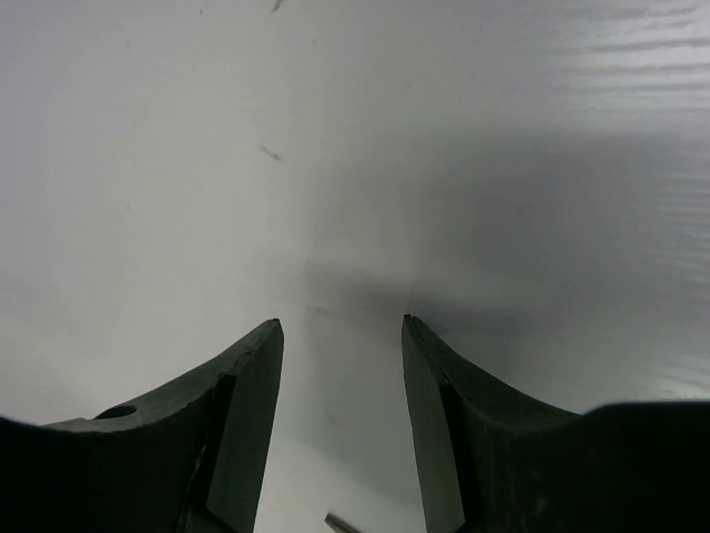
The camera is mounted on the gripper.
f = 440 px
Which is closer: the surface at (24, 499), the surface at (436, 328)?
the surface at (24, 499)
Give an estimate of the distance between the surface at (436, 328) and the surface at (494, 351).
approximately 2.0 cm
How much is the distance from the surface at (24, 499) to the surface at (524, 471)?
approximately 5.0 cm
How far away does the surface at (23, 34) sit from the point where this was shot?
approximately 21.2 cm
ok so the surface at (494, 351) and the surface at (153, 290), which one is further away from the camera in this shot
the surface at (153, 290)
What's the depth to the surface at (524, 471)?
approximately 5.0 cm
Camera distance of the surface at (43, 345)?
approximately 28.4 cm
